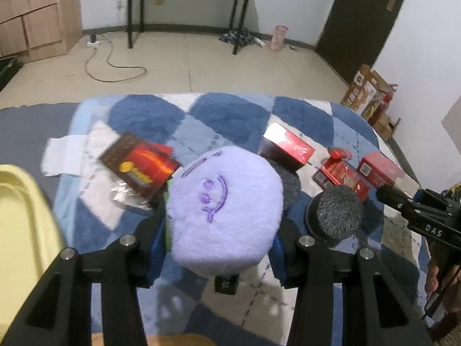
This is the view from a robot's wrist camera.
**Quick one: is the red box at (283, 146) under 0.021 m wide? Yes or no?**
No.

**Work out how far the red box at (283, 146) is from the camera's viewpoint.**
20.9 cm.

